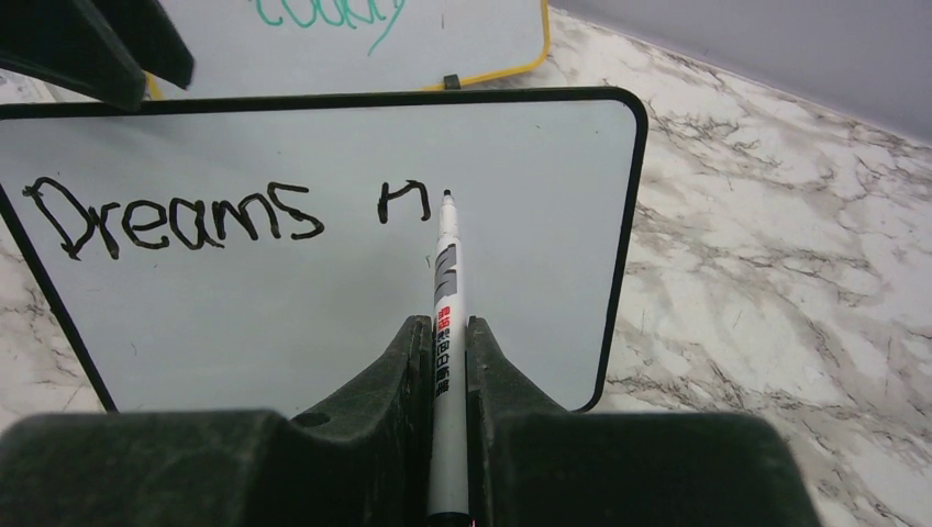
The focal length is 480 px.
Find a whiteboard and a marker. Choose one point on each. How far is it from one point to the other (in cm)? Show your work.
Whiteboard: at (241, 324), depth: about 25.1 cm
Marker: at (447, 489), depth: about 9.0 cm
Offset in the image plane: about 11.7 cm
Depth offset = 25.1 - 9.0 = 16.1 cm
Straight-line distance = sqrt(offset in the image plane^2 + depth offset^2) = sqrt(11.7^2 + 16.1^2) = 19.9 cm
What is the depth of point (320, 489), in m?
0.046
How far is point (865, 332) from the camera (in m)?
0.399
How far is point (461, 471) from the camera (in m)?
0.092
